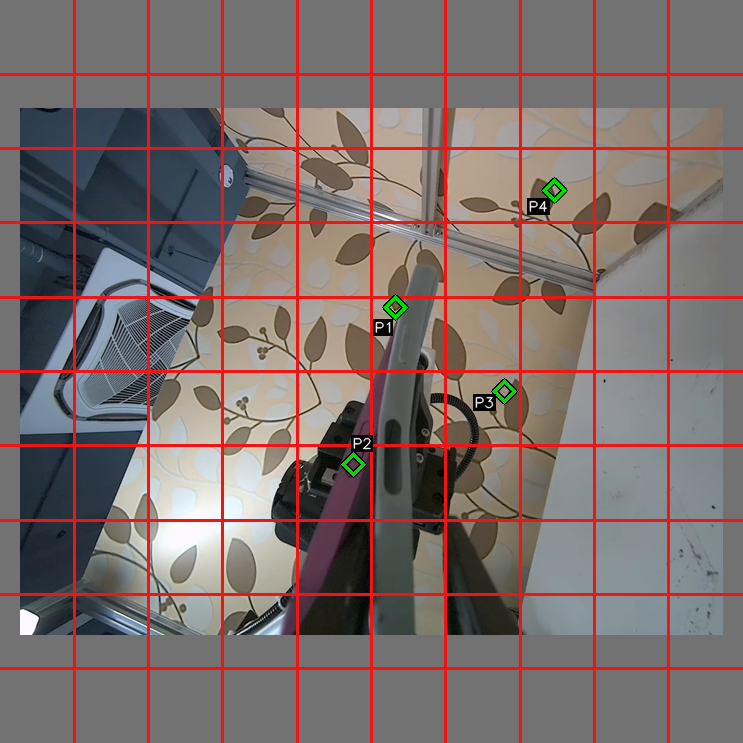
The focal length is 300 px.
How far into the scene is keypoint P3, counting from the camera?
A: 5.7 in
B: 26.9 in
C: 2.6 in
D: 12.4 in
B
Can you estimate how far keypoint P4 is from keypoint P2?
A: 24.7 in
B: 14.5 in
A
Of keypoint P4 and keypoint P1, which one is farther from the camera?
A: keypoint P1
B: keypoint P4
A
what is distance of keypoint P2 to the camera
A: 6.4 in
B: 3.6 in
B
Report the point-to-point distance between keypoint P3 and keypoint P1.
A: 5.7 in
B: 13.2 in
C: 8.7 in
B
